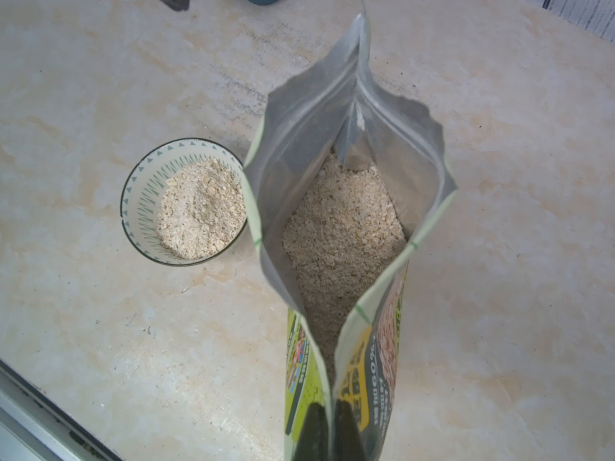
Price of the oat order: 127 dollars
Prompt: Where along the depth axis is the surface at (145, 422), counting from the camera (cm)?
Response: 27.3

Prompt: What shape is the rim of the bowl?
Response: The rim of the bowl is round.

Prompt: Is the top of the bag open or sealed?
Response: It is open.

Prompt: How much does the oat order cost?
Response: The oat order costs 127 dollars.

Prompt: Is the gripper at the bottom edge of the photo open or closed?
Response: The gripper looks closed, or nearly so, at the top edge of the bag.

